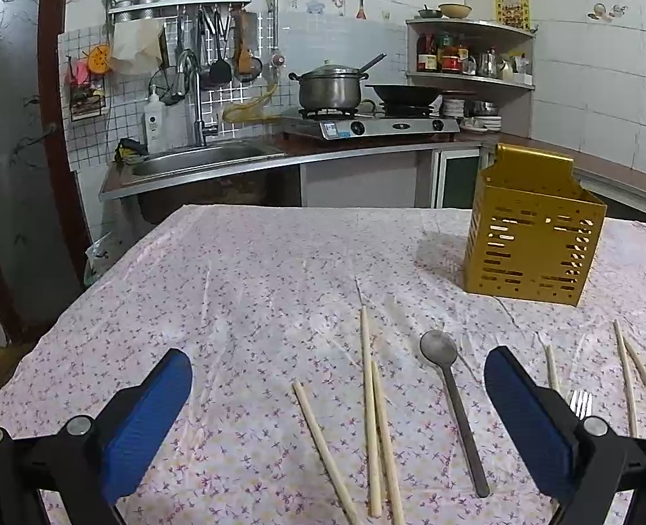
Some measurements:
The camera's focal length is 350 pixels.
Which of these is closer to the viewer: the pot near x=330, y=88 or the yellow perforated utensil holder near x=531, y=237?
Answer:
The yellow perforated utensil holder
Which of these is closer to the viewer: the fork near x=580, y=402 or the sink near x=198, y=157?
Answer:
The fork
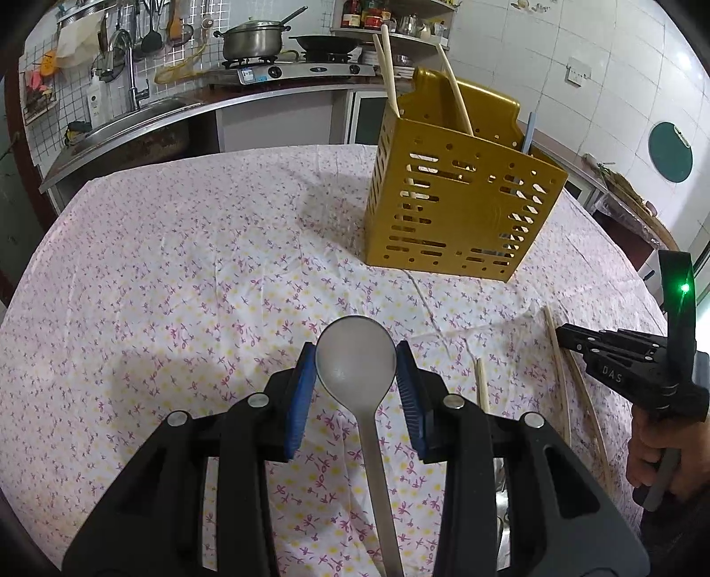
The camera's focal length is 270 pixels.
Which of these is closer to the viewer: the metal spoon near x=357, y=360 or point x=423, y=57?
Answer:
The metal spoon near x=357, y=360
Which of these is closer to the viewer: point x=477, y=397 or point x=507, y=128?
Answer:
Point x=477, y=397
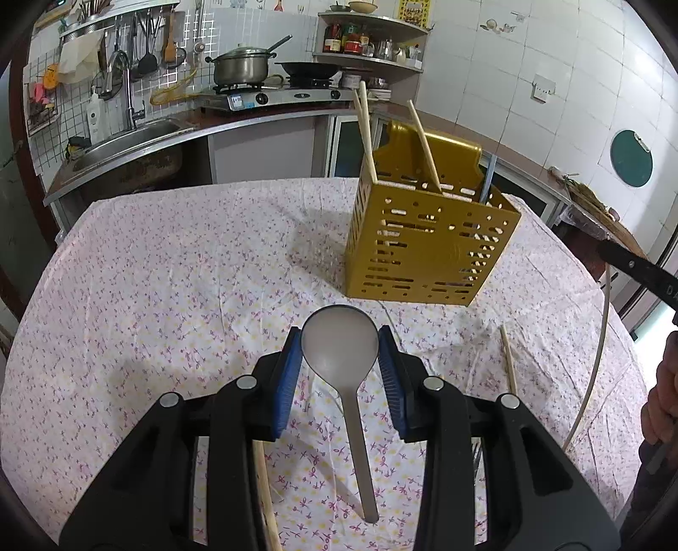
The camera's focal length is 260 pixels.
Which of these is closer to the viewer: the metal spoon near x=339, y=343 or the yellow slotted utensil basket near x=428, y=241?
Answer:
The metal spoon
Which of these is closer to the viewer: point x=502, y=437 or point x=201, y=234?
Answer:
Point x=502, y=437
